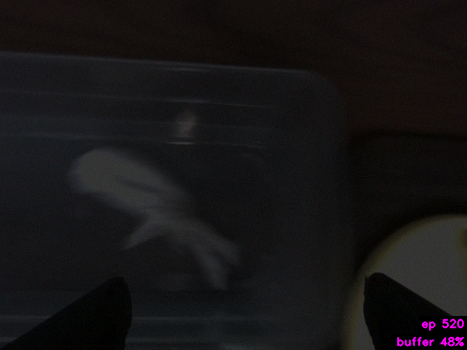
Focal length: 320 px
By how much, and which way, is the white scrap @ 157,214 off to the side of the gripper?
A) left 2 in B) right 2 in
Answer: A
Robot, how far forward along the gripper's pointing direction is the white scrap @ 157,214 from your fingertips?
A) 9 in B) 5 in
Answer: B
